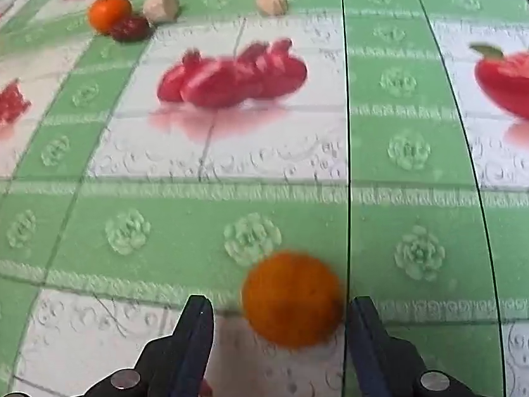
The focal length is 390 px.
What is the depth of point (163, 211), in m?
0.169
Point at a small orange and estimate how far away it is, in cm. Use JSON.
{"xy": [291, 299], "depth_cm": 12.0}
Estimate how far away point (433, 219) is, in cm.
15.0
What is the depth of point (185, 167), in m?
0.181
